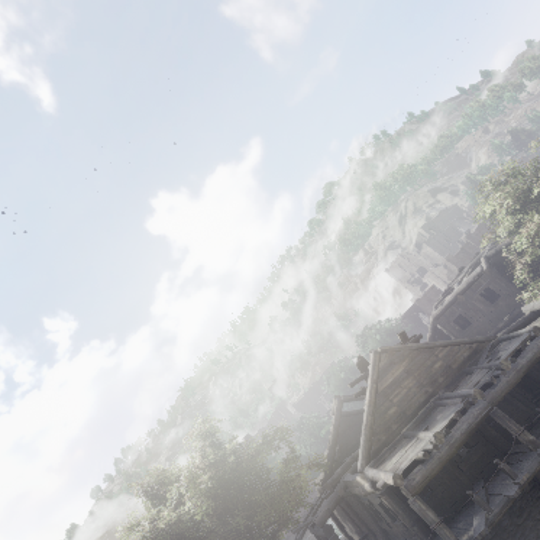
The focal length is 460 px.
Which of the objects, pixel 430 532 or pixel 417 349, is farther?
pixel 417 349

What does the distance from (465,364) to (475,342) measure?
3.83 feet

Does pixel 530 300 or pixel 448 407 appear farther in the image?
pixel 530 300

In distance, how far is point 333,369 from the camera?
71681 millimetres

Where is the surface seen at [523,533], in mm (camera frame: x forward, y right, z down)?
(17780, 9019, 9619)

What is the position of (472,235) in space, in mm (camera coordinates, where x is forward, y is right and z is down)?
(80134, 32124, -5292)

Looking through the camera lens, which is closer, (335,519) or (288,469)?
(288,469)

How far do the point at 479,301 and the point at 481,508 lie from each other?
52.5 ft

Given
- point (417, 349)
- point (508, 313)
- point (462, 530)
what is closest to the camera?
point (462, 530)

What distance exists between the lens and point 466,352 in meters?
21.6

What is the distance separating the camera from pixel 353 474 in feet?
75.1

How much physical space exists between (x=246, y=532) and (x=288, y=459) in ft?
21.1

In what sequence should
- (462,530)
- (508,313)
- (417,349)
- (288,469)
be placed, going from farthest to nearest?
(508,313), (288,469), (417,349), (462,530)

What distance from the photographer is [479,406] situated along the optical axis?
17961 millimetres

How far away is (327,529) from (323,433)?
49356 mm

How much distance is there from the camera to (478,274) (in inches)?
1176

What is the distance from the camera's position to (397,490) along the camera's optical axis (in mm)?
18466

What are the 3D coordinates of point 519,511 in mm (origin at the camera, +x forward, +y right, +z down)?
(18133, 9035, 9005)

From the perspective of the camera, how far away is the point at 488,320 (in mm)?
30070

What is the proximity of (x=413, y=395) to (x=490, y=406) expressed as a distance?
3.32 meters

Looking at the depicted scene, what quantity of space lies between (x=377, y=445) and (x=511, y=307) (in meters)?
14.7

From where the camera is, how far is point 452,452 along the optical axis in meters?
17.2

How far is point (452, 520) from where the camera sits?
1776 cm
